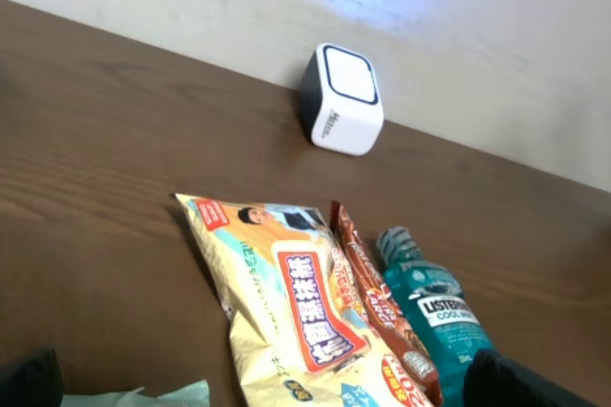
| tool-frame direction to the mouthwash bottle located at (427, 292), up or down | down |
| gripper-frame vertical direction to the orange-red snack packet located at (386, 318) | down |
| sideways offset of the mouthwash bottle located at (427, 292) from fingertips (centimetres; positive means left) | -13.2 |
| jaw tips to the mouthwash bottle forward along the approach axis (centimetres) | 20.5 |
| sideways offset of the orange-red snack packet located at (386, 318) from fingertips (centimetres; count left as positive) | -9.2 |
